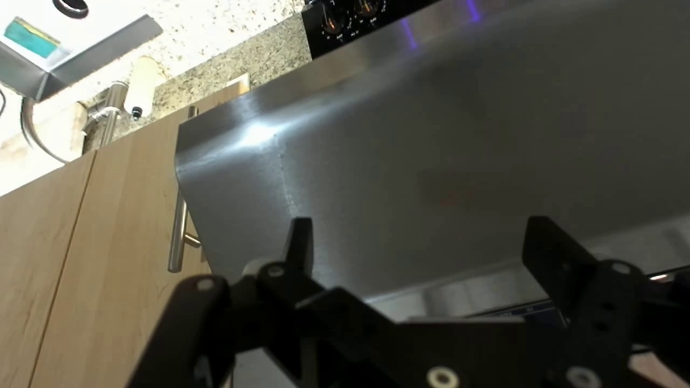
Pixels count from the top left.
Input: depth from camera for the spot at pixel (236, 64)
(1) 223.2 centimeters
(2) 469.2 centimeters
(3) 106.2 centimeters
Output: (3) 106.2 centimeters
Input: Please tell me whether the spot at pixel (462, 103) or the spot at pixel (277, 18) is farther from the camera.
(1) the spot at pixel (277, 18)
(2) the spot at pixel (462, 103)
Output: (1) the spot at pixel (277, 18)
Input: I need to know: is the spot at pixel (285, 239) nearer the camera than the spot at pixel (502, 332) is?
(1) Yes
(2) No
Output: (2) No
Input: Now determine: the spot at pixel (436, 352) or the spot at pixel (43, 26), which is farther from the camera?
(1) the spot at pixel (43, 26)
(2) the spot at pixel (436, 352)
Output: (1) the spot at pixel (43, 26)
